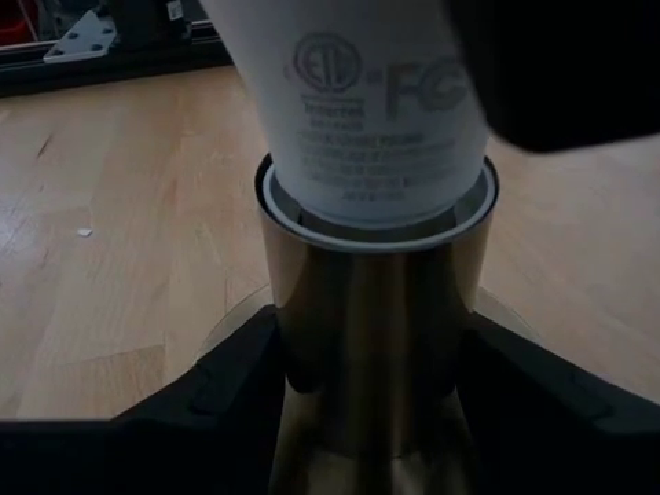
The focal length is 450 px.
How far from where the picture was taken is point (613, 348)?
0.14 m

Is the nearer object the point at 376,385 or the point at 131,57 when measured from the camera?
the point at 376,385

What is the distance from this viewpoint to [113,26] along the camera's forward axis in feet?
1.19

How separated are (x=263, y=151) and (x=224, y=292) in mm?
103

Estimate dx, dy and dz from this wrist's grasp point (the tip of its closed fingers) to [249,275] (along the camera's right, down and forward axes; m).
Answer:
(-0.040, -0.009, 0.060)

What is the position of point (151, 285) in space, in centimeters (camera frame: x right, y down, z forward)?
(-6.8, 1.4, 16.9)

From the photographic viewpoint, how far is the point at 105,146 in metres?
0.26

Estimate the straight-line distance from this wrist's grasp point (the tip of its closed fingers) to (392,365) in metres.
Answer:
0.03

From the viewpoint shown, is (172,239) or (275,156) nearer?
(275,156)

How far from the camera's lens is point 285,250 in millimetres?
72

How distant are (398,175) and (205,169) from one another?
0.19 meters

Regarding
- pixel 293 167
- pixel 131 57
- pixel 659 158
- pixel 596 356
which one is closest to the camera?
pixel 293 167

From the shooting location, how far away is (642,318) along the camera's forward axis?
0.473 feet

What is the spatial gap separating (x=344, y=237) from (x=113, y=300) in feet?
0.43

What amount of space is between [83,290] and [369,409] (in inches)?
5.19

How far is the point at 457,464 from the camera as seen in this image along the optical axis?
0.332ft

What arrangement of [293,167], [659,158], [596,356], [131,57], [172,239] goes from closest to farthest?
1. [293,167]
2. [596,356]
3. [172,239]
4. [659,158]
5. [131,57]

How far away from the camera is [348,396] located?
3.40 inches

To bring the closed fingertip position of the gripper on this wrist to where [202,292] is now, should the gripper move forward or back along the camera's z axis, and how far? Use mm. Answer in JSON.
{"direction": "forward", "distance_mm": 55}

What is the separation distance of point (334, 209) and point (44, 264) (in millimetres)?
167

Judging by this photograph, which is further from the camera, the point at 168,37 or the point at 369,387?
the point at 168,37

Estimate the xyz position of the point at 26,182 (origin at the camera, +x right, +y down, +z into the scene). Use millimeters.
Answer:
(-163, -35, 236)

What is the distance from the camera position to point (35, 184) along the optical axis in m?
0.23

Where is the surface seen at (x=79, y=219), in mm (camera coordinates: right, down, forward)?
(-117, -13, 205)

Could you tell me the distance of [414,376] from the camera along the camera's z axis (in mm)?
84

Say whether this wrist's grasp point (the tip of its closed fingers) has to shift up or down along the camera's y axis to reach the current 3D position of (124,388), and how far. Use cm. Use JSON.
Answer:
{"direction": "down", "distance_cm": 2.4}

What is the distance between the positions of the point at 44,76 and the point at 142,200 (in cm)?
20.0
